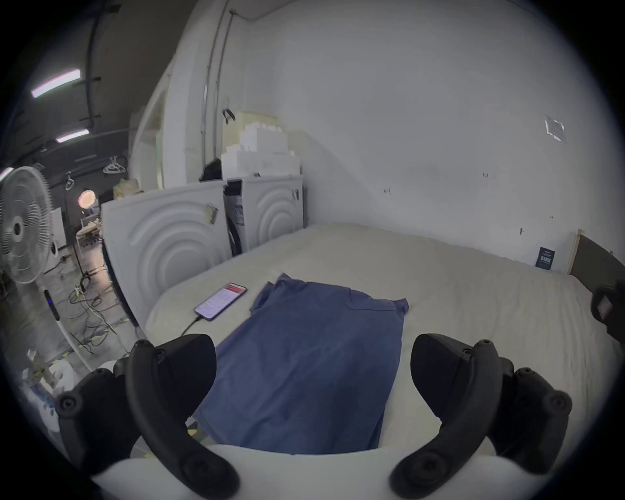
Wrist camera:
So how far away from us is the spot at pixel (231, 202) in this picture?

Around 91 cm

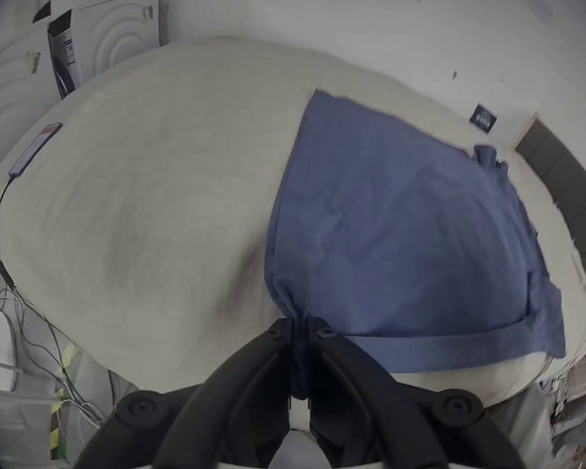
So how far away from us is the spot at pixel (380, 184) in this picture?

Around 27 cm

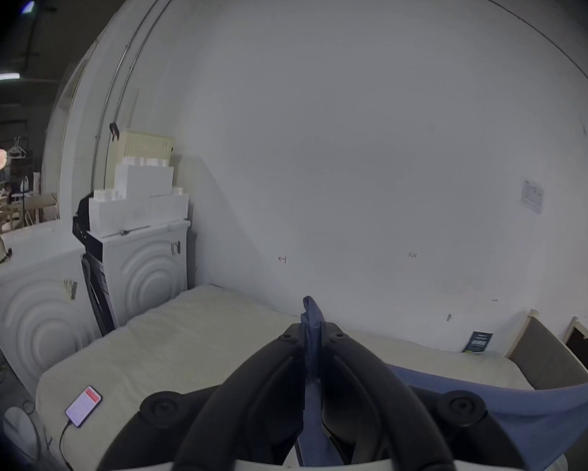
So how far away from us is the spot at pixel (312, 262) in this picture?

Around 106 cm

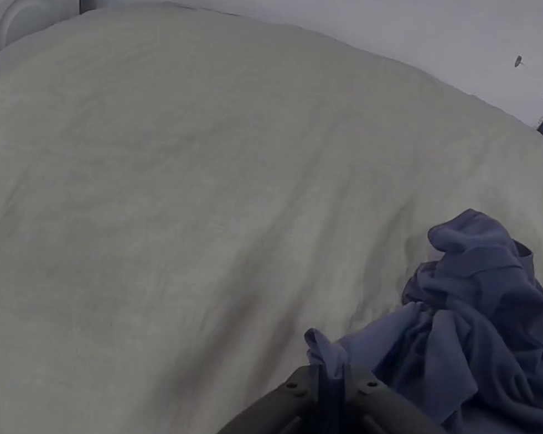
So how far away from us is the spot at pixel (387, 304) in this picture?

Around 24 cm

